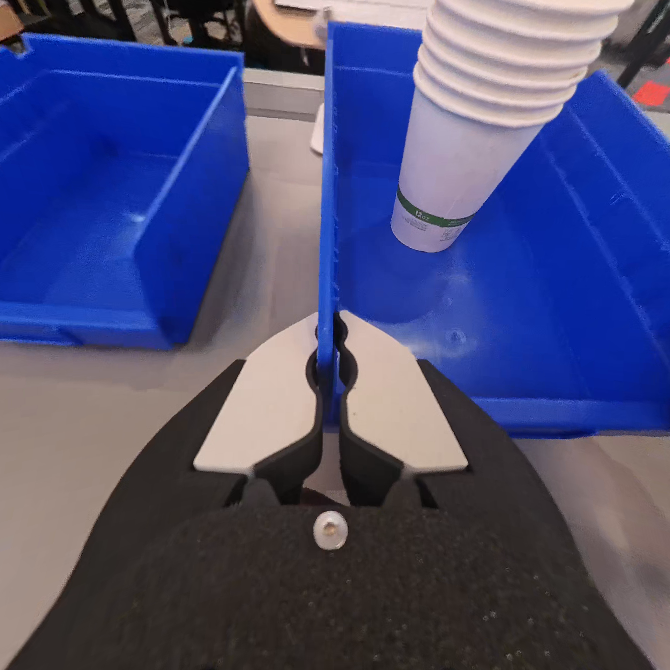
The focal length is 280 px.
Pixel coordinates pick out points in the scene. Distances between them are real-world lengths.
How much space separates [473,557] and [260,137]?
489 mm

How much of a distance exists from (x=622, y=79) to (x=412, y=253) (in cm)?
300.6

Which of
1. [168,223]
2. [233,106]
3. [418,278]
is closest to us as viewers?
[168,223]

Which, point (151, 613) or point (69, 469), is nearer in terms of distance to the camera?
point (151, 613)

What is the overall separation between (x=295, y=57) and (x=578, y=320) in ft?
6.430

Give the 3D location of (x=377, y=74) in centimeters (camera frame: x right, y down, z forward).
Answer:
(3.7, -22.6, 24.4)

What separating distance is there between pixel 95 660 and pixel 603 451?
0.279 metres

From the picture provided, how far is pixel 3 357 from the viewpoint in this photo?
0.211m

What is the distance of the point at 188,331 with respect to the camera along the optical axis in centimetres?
22.3

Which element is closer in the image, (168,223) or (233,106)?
(168,223)

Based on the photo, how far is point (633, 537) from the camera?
0.571 ft

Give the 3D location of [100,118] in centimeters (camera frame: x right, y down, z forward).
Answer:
(-26.0, -24.1, 31.2)

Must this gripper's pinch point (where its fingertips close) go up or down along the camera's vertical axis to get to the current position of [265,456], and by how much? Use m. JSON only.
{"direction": "down", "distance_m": 0.038}

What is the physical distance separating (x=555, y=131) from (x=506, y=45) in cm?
16.5

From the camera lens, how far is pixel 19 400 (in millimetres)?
196

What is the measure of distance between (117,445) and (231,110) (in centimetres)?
29.3

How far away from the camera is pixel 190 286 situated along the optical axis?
0.699 ft

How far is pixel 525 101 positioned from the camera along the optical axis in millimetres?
142

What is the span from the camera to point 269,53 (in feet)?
4.839

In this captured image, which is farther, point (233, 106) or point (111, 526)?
point (233, 106)

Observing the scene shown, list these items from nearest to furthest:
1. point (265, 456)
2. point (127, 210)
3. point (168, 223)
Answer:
point (265, 456)
point (168, 223)
point (127, 210)

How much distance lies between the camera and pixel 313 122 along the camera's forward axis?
1.401 ft

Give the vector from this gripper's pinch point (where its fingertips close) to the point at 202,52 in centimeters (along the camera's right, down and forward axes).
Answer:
(-12.7, -26.4, 12.9)

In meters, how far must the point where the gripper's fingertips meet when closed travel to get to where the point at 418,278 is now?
0.126

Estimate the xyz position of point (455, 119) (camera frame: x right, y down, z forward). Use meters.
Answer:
(0.068, -0.121, 0.159)

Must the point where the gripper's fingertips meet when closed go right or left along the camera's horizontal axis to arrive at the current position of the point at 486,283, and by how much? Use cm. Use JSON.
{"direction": "right", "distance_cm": 13.1}

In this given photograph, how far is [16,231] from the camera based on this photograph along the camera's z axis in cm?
26.1
